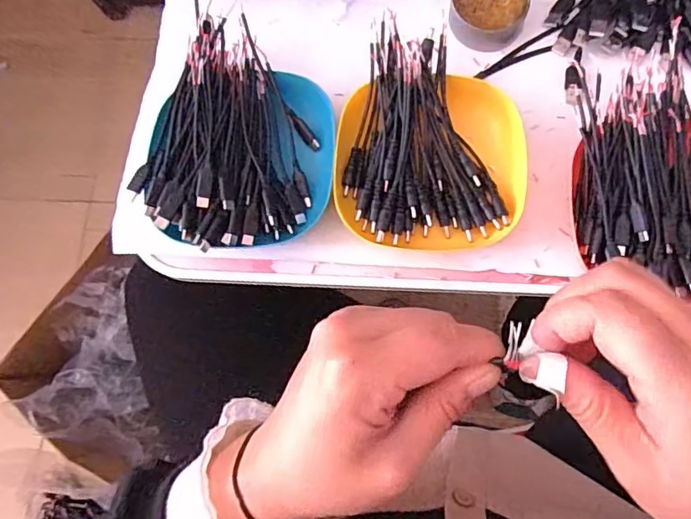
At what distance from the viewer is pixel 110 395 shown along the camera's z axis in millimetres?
691

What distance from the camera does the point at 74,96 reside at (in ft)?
3.620

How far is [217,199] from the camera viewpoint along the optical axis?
0.375 meters

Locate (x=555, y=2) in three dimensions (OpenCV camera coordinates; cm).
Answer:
(18.1, -22.0, 41.5)

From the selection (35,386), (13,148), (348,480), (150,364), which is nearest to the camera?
(348,480)

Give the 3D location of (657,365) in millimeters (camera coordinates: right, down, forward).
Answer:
(110, 37, 175)

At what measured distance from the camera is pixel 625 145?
13.70 inches

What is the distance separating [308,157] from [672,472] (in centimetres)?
30.9

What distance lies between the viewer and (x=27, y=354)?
27.66 inches

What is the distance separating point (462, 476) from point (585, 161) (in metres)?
0.232

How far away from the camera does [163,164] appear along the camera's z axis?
1.260ft

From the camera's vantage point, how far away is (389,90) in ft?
1.247

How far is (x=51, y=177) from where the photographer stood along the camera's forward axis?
1.140m

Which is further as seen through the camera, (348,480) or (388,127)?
(388,127)

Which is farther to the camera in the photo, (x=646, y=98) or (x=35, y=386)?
(x=35, y=386)

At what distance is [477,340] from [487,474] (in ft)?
0.503

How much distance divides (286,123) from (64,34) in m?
0.950

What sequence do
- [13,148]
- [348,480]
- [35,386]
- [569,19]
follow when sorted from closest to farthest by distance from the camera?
[348,480] → [569,19] → [35,386] → [13,148]

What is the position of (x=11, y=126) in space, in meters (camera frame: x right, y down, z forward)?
(-0.645, -0.263, 1.062)

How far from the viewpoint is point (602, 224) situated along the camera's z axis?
0.336 meters

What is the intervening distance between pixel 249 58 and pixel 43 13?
96.5 cm

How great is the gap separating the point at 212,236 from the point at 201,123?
0.282 ft
